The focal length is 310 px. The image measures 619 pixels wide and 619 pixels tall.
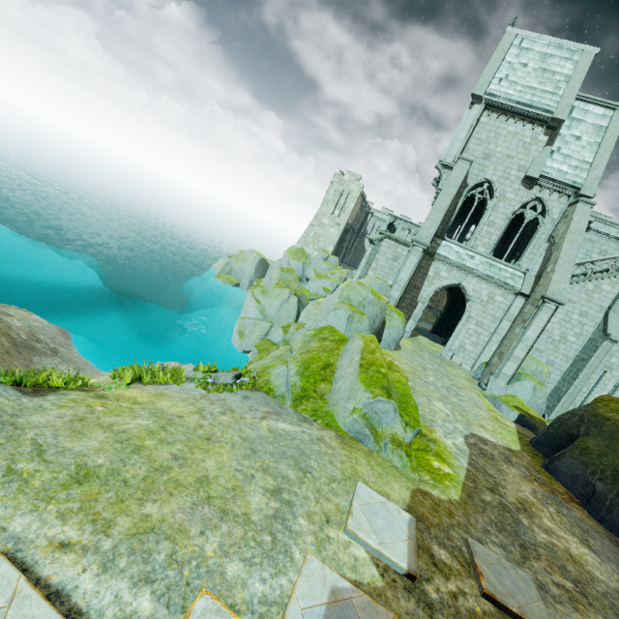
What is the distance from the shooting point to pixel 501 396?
16.1 metres

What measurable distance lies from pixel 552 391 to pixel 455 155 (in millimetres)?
16690

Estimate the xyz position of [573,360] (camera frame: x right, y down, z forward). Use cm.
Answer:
(1704, 328, 2002)

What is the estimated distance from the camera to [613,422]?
9914 millimetres

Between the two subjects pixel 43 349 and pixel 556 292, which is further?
pixel 556 292

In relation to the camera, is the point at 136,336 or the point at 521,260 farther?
the point at 136,336

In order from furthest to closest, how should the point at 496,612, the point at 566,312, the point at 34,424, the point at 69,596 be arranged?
the point at 566,312 → the point at 496,612 → the point at 34,424 → the point at 69,596

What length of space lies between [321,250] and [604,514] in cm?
3997

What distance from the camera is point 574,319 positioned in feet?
64.9

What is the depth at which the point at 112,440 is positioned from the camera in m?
4.06

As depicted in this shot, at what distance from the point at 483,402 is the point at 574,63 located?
21887mm

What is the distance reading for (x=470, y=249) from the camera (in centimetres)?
2045

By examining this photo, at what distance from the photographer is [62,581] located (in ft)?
8.43

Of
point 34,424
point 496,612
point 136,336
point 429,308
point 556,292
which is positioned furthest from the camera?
point 429,308

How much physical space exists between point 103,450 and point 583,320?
1003 inches

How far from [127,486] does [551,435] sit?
44.5ft

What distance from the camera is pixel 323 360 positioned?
9.51 metres

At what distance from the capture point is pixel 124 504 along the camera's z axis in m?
3.34

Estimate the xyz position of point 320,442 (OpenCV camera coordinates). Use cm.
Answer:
(21, 255, 594)

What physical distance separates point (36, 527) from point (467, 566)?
5.52 metres

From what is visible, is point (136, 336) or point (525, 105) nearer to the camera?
point (525, 105)

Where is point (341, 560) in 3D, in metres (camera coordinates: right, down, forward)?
(0.40, 3.09, 3.81)

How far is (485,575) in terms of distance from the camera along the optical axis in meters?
4.43
